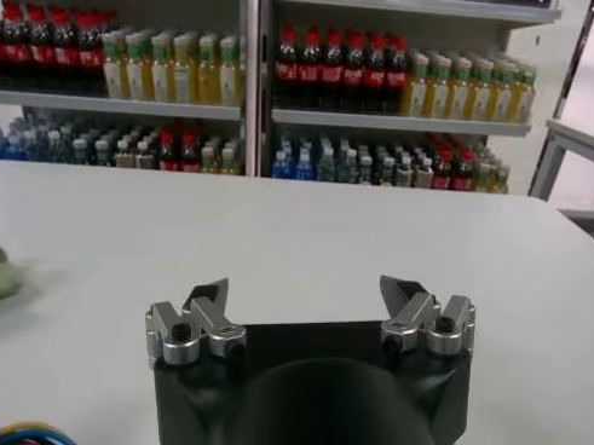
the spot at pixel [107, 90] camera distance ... 1.335 m
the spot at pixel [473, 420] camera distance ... 0.238 m
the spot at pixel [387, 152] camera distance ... 1.500 m
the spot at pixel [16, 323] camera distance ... 0.294 m
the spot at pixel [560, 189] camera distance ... 2.098 m
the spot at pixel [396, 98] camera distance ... 1.341 m
